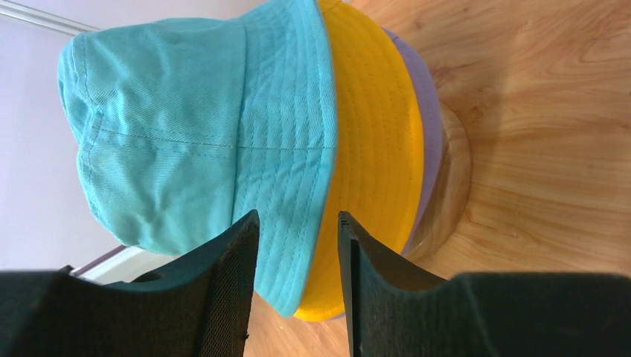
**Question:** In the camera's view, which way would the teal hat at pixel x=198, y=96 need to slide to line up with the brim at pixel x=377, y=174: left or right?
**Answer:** right

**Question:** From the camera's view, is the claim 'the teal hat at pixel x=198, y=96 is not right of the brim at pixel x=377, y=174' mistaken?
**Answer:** no

